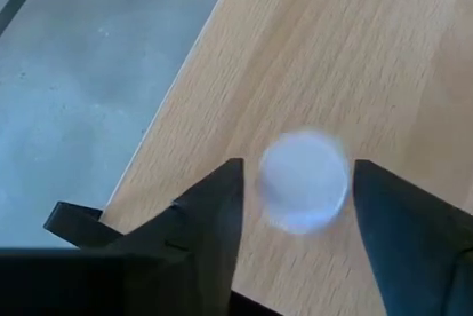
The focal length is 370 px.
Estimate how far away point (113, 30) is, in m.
1.415
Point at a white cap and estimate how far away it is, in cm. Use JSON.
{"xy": [304, 163], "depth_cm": 10.0}
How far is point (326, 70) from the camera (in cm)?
17.6
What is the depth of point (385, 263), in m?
0.085
